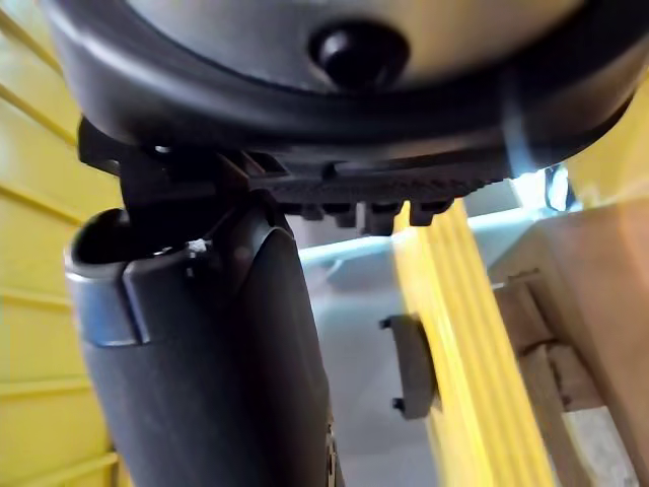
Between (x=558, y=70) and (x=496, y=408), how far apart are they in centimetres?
23.5

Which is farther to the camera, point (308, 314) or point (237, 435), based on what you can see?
point (308, 314)

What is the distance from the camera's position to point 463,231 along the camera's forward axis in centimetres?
24.2

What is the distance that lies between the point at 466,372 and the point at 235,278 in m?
0.218

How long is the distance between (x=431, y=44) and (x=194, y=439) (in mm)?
76

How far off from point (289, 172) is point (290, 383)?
4.8 centimetres

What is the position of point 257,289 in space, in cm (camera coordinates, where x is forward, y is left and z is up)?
(6.2, 1.5, -0.9)

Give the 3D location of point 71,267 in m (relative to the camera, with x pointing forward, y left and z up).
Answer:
(0.053, 0.045, -0.003)

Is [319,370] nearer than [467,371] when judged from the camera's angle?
Yes

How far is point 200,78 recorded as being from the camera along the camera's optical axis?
0.044 m

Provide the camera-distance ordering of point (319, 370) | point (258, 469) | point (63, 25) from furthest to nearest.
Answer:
point (319, 370) > point (258, 469) > point (63, 25)

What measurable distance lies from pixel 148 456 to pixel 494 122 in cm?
8.7

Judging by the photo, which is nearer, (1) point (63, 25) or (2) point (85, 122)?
(1) point (63, 25)

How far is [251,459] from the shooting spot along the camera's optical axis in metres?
0.061

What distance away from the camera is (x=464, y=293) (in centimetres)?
23.2

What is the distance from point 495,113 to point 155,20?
1.99 inches

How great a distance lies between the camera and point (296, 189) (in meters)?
0.083

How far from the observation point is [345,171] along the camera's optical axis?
68 mm

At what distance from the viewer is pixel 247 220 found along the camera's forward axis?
63 millimetres

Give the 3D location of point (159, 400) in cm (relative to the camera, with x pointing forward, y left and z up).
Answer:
(5.6, 3.1, -2.8)

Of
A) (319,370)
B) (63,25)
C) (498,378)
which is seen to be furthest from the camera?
(498,378)

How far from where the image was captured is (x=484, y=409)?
0.709 feet

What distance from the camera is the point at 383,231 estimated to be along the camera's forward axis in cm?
12.5
